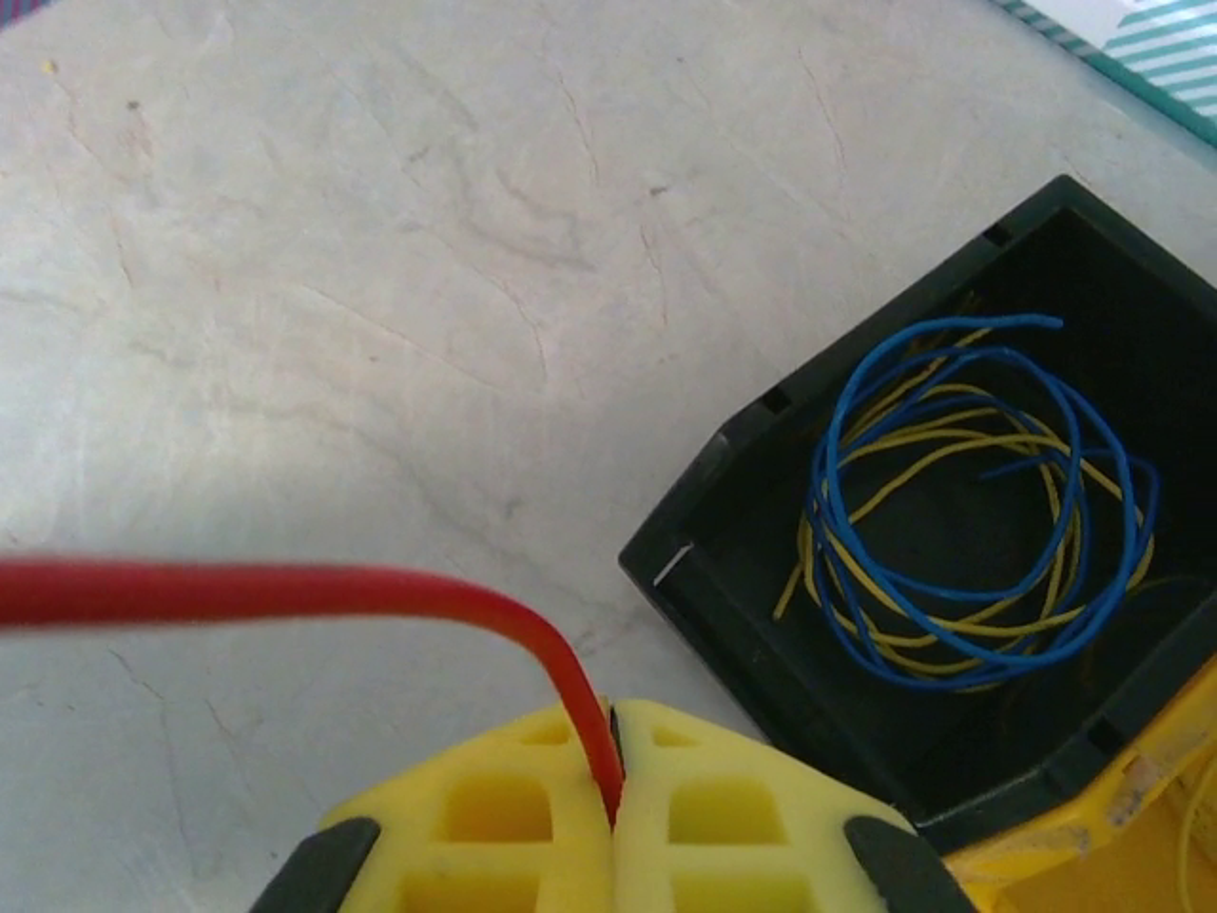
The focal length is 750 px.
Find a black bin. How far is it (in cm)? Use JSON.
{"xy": [970, 765], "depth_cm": 20.5}
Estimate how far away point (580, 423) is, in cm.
29.5
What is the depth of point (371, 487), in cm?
29.0
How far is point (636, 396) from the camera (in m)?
0.298
